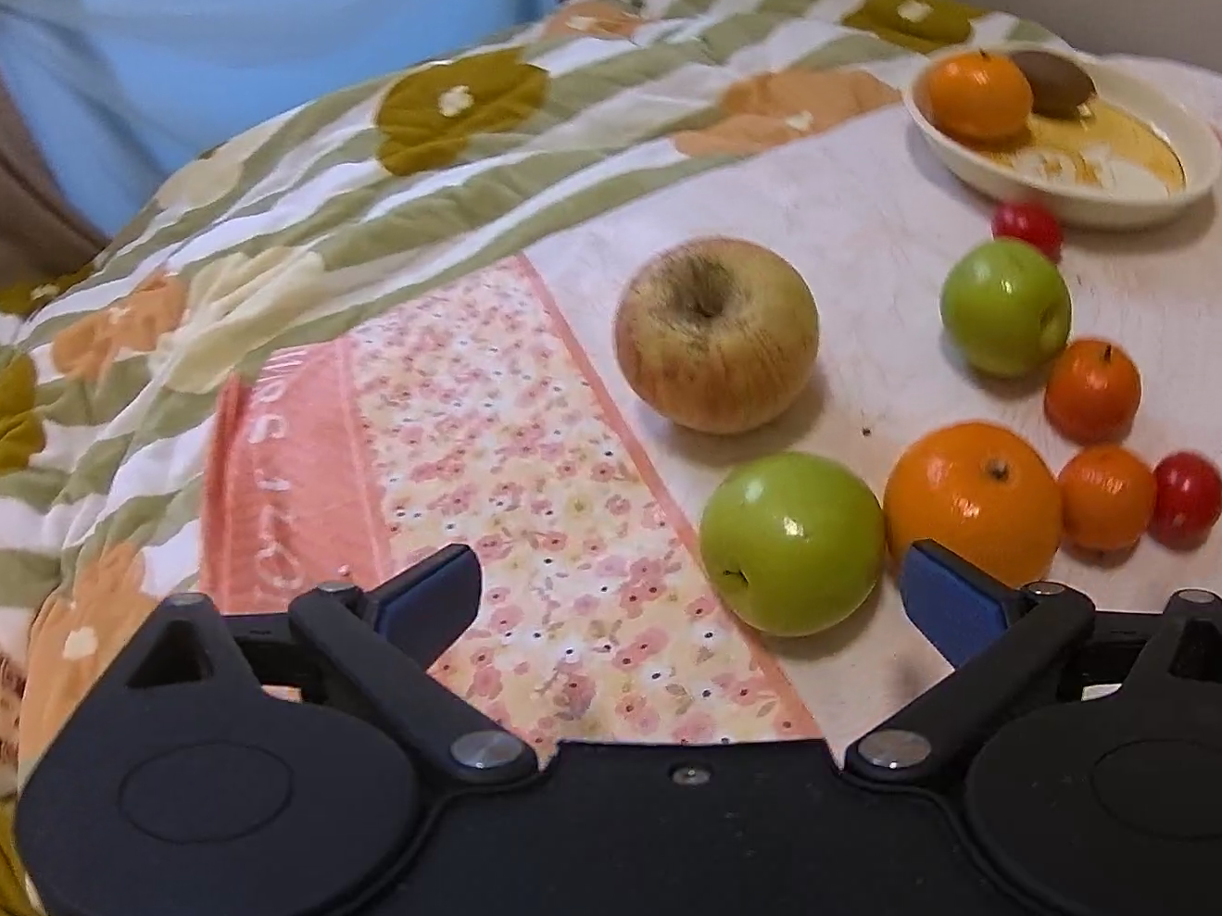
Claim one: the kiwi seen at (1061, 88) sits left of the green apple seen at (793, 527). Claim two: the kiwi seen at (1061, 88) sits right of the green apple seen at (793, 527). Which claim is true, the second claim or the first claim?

the second claim

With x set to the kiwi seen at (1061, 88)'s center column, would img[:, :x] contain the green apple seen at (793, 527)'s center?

yes

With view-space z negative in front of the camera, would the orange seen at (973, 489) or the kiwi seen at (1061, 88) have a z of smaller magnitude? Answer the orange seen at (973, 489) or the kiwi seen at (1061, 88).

the orange

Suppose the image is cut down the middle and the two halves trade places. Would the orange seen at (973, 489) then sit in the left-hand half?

yes

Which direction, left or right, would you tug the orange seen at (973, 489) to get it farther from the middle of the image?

right

